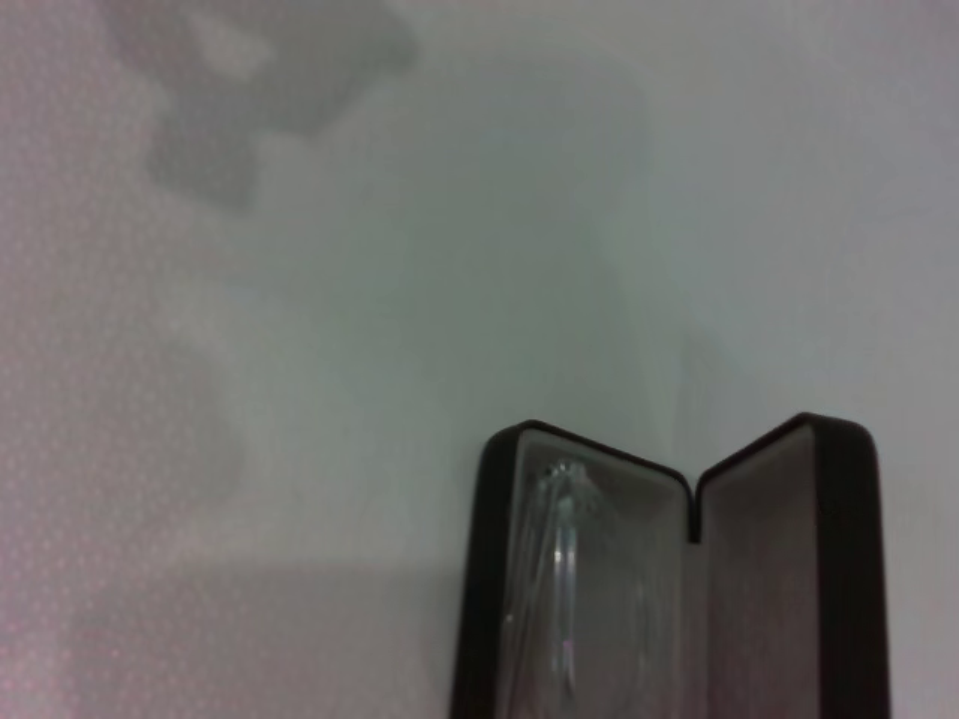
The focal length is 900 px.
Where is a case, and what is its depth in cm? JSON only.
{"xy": [634, 598], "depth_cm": 23.4}
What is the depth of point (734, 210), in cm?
32.4
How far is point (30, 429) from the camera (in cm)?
16.3
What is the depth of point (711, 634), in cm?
23.1
